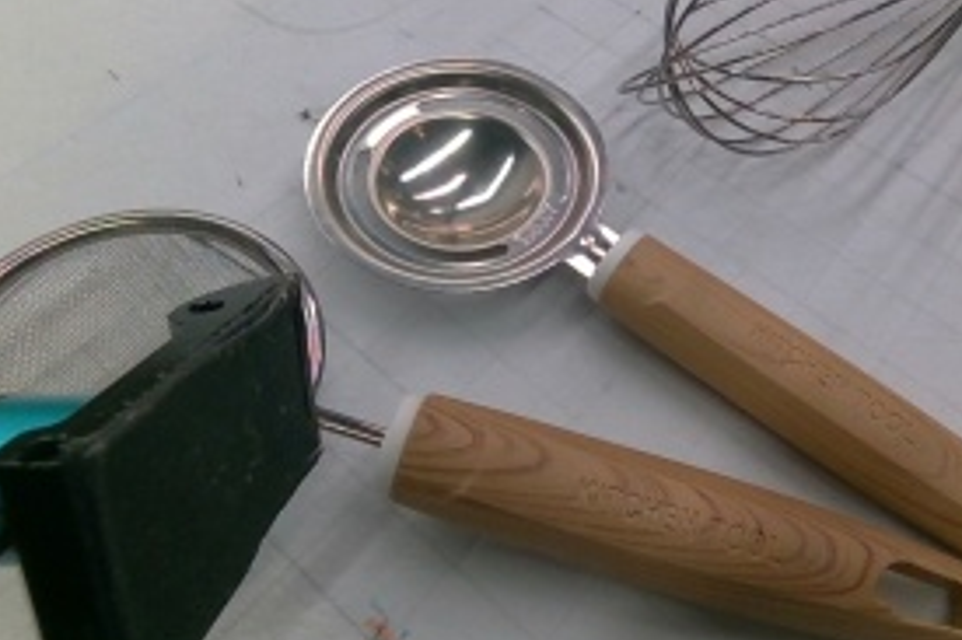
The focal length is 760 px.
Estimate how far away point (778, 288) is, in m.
0.191
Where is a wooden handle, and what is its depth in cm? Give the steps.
Location: (620, 512)
Endpoints: (683, 595), (717, 477)
Apparent span = √((717 − 683)² + (595 − 477)²) = 123 px
Actual span ≈ 2.2 cm
Distance = focal length × actual span ÷ apparent span = 760 × 2.2 ÷ 123 = 13.6 cm
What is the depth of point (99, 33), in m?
0.220
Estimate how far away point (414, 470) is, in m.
0.135
